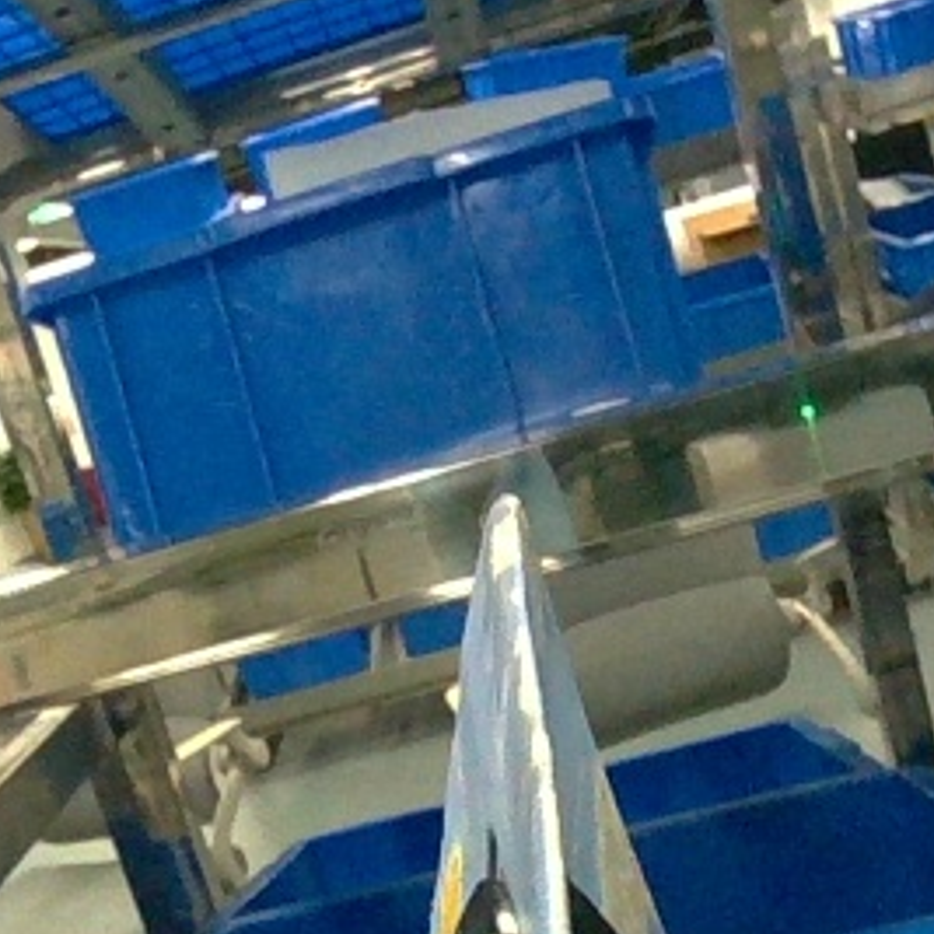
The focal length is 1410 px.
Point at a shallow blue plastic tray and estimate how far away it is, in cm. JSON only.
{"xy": [418, 313], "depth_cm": 76.2}
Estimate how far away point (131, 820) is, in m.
1.256
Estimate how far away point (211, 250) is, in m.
0.763
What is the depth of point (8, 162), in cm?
111.6
